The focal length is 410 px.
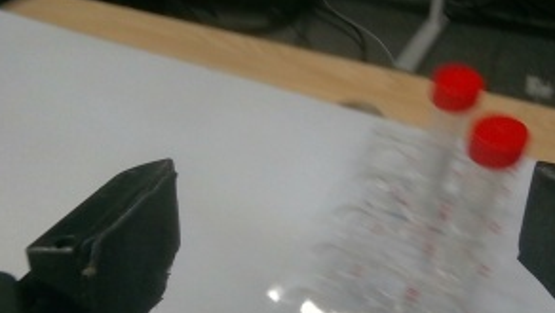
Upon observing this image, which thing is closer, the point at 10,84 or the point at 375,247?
the point at 375,247

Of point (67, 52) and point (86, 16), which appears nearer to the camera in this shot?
point (67, 52)

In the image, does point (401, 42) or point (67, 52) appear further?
point (401, 42)

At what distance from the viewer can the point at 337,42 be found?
161.1 centimetres

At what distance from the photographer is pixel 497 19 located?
5.282 feet

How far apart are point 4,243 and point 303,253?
204mm

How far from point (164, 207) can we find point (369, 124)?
280mm

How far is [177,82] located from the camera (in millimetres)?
412

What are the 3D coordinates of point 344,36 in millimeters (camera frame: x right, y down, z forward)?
(271, -478, 1635)

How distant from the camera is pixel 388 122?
13.46 inches

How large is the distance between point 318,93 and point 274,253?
0.194m

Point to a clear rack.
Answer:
(400,253)

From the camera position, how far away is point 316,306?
0.236 metres

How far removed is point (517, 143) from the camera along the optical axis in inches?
5.52

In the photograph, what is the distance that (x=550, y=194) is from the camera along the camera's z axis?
0.081 meters

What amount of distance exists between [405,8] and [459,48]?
36.0 cm

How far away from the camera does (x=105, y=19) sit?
56.5 cm

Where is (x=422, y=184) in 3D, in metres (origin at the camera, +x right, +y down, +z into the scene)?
(0.076, 0.015, 0.211)
